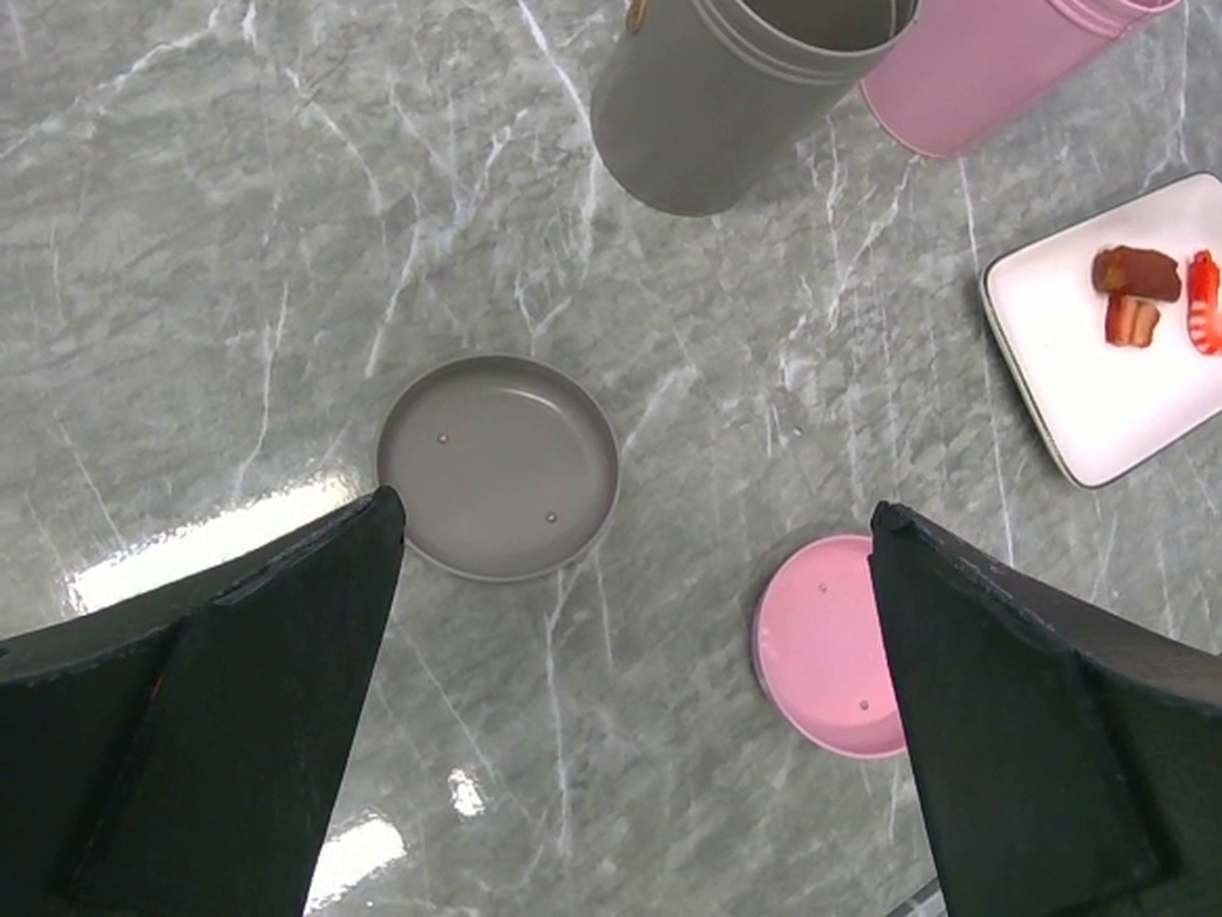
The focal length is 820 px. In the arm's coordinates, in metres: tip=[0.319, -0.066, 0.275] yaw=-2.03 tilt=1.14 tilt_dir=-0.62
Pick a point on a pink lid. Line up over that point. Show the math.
Pink lid: at (821, 660)
Where the gripper would land: (476, 573)
Offset right in the image ≈ 0.182 m
Offset up in the image ≈ -0.041 m
Image right, in the arm's axes = (cos(yaw), sin(yaw)) = (cos(-2.03), sin(-2.03)) = (-0.443, -0.896)
Image up, in the arm's axes = (-sin(yaw), cos(yaw)) = (0.896, -0.443)
Move = offset right · image right + offset up · image up = 0.182 · (-0.443, -0.896) + (-0.041) · (0.896, -0.443) = (-0.117, -0.145) m
Goal = tip + move = (0.319, -0.066) + (-0.117, -0.145) = (0.202, -0.211) m
Distance to move = √((-0.117)² + (-0.145)²) = 0.186 m
Lined up before the move (within 0.02 m)? 0.186 ≥ 0.02, so no
